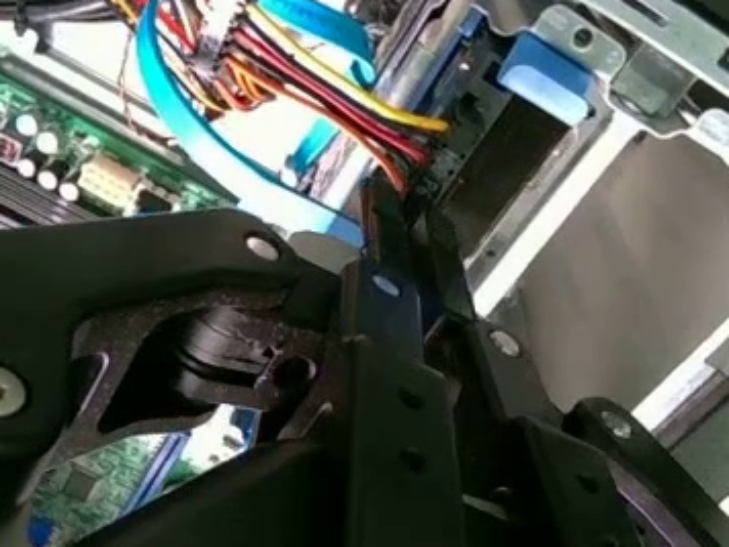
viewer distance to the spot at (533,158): 16.3 centimetres
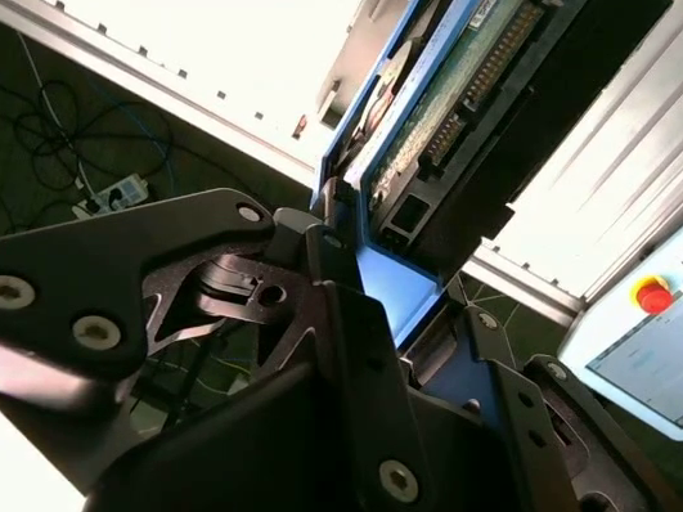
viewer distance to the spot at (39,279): 7.1 centimetres
